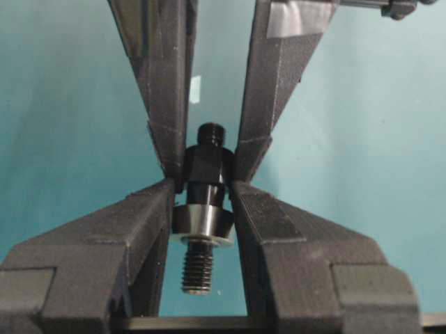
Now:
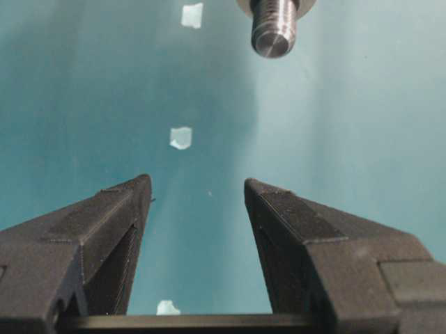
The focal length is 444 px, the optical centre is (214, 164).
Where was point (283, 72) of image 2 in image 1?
[291, 146]
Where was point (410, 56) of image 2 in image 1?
[430, 117]
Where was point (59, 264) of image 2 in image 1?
on the gripper
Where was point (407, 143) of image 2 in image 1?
[439, 218]
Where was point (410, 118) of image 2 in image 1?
[438, 188]
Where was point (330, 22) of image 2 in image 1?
[338, 87]
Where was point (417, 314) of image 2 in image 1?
on the gripper
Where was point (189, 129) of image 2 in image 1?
hidden
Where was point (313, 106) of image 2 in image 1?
[328, 183]
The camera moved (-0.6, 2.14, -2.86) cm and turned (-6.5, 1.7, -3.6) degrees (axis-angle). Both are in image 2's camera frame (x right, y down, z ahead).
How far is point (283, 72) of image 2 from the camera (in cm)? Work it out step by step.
Same point in image 1: (291, 146)
Lens distortion: small
Corrected for the turn = (291, 146) rotated by (6.5, -1.7, 3.6) degrees = (281, 100)
Parallax in y = 100 − 72 = 28 px
Pixels from centre = 100 − 164 = -64 px
Depth = (focal length × move down − pixels from centre × move ahead) / parallax = (444 × 2.14 − (-64) × (-2.86)) / 28 = (950.16 − 183.04) / 28 = 767.12 / 28 = 27.4 cm
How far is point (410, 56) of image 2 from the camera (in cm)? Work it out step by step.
Same point in image 1: (430, 117)
Lens distortion: small
Corrected for the turn = (430, 117) rotated by (6.5, -1.7, 3.6) degrees = (421, 80)
Parallax in y = 80 − 56 = 24 px
Pixels from centre = 80 − 164 = -84 px
Depth = (focal length × move down − pixels from centre × move ahead) / parallax = (444 × 2.14 − (-84) × (-2.86)) / 24 = (950.16 − 240.24) / 24 = 709.92 / 24 = 29.6 cm
